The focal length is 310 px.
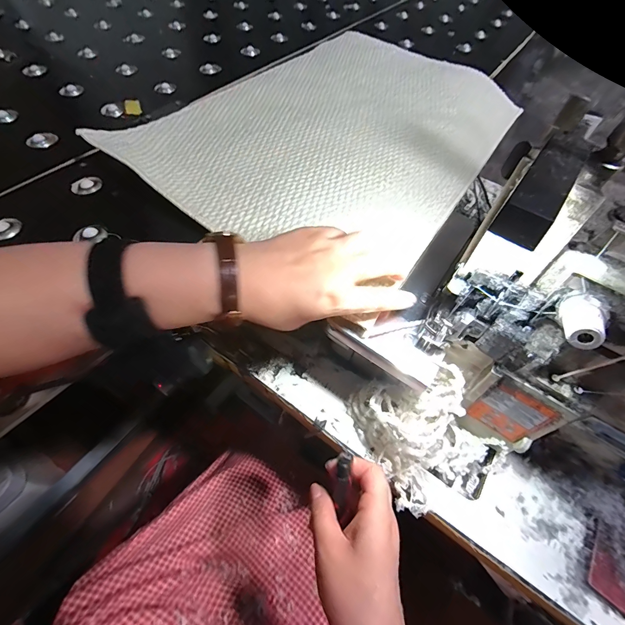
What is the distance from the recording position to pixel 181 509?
17.97 inches

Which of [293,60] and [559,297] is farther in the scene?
[293,60]

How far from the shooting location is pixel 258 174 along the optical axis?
373mm

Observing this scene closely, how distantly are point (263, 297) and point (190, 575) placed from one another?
1.267ft

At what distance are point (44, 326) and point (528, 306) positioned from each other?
313mm

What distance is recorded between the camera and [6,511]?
26.93 inches

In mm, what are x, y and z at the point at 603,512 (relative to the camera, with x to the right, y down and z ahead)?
(275, 189, 297)

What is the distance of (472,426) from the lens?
0.323m

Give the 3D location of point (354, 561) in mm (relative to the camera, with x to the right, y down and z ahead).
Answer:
(28, 167, 210)

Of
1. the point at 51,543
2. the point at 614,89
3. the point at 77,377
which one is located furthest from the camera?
the point at 614,89

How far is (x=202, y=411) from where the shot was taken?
3.279ft

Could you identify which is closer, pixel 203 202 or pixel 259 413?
pixel 203 202

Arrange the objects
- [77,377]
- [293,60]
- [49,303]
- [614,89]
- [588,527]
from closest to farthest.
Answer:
[49,303] < [588,527] < [293,60] < [77,377] < [614,89]

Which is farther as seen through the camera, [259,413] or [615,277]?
[259,413]

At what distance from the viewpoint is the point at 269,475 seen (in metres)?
0.516

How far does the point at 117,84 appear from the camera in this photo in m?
0.510

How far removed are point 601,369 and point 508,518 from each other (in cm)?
17.2

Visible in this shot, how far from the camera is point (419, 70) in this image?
553mm

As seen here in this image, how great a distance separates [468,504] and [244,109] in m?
0.564

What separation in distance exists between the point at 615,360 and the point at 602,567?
207 mm

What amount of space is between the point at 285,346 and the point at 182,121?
34.1 centimetres

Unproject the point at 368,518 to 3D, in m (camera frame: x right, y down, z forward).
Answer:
(0.040, 0.147, 0.225)

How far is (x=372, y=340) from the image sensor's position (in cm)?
28.8
